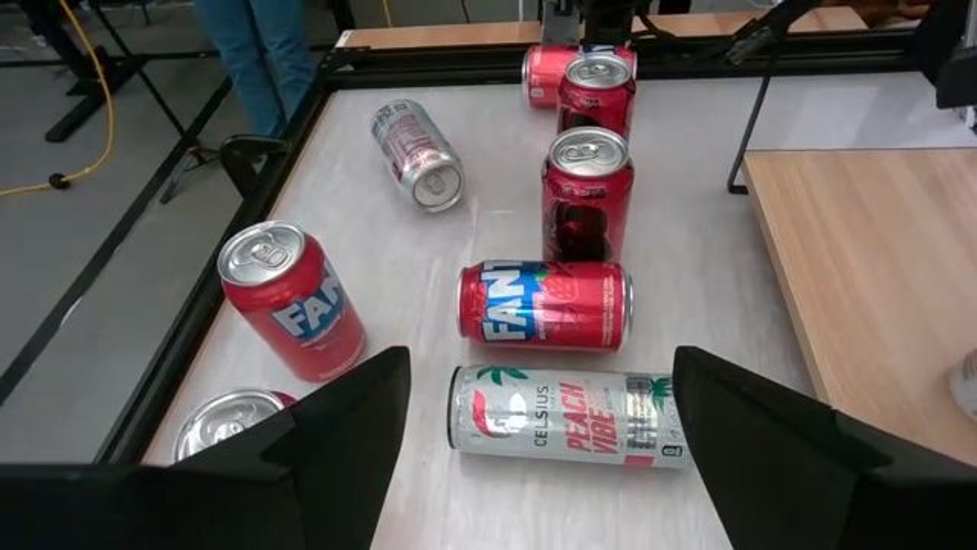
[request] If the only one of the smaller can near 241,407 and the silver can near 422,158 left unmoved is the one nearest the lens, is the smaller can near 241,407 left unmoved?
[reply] Yes.
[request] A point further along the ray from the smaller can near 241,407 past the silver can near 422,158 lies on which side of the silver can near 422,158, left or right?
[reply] Right.
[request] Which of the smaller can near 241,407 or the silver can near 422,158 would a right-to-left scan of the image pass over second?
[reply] The smaller can.
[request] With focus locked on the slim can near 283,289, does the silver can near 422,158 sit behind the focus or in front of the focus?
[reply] Behind the focus.
